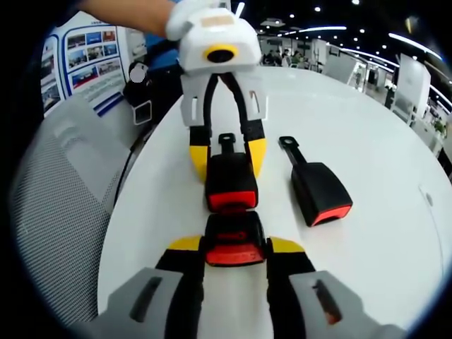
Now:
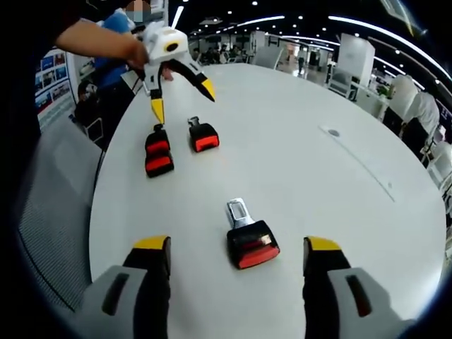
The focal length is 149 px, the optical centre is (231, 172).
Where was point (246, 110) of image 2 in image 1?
[353, 142]
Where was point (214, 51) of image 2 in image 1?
[275, 54]
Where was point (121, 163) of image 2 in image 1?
[156, 195]
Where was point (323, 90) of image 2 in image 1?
[401, 123]
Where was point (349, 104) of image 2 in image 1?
[423, 146]
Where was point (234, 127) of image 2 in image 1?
[351, 174]
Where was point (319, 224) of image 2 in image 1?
out of view
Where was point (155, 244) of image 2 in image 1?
on the gripper
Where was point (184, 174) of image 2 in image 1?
hidden
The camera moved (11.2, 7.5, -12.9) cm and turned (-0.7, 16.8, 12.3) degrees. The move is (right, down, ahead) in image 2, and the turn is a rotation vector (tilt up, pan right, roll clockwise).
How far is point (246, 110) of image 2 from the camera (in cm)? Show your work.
In image 1: (353, 142)
Lens distortion: too large to triangulate
Depth ≈ 41.1 cm
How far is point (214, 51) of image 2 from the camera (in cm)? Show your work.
In image 1: (275, 54)
Lens distortion: too large to triangulate
Depth ≈ 423.3 cm
